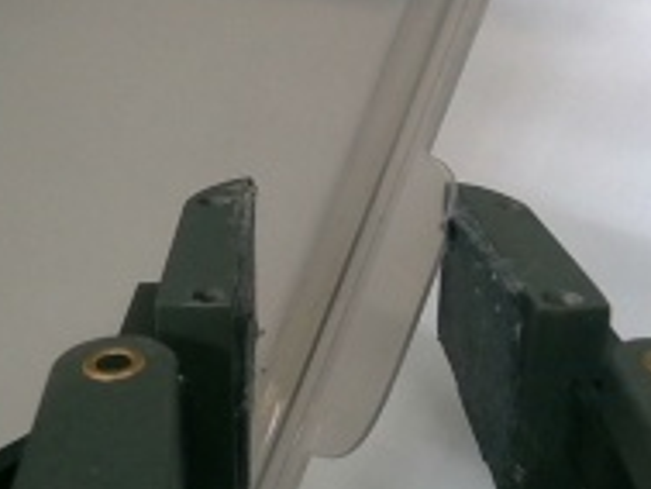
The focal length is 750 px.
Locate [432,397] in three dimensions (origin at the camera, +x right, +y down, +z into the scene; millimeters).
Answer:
(16, 23, 114)

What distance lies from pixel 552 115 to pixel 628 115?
0.045ft

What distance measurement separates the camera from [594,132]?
142mm

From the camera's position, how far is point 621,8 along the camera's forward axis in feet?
0.509

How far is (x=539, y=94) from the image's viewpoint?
15.1 centimetres

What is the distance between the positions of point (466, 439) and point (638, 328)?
1.26 inches

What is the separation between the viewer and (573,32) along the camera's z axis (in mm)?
157

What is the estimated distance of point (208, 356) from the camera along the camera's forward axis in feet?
0.246

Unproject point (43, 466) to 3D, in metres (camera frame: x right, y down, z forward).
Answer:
(-0.022, 0.017, 0.057)

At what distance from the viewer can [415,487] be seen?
4.73 inches

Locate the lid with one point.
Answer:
(46, 142)

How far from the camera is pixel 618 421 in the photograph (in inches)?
2.73

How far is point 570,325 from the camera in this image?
0.240 ft
